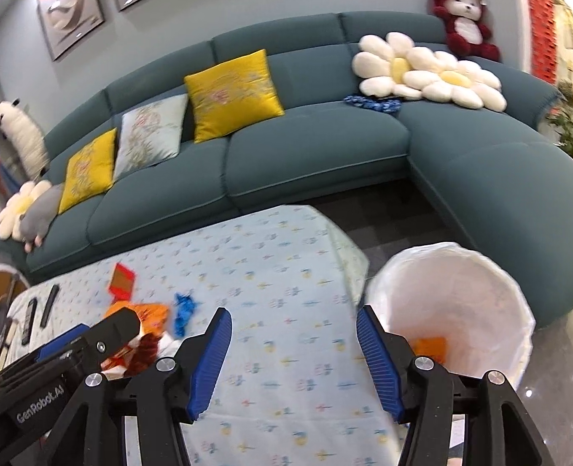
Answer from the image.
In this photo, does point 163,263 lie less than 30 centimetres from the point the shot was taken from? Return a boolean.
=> False
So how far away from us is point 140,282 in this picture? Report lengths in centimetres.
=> Around 50.1 centimetres.
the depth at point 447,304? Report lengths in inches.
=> 16.1 inches, roughly.
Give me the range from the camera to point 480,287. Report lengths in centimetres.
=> Around 34.0 centimetres.
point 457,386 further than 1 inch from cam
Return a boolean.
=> True
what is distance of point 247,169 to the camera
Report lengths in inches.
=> About 35.2 inches from the camera.
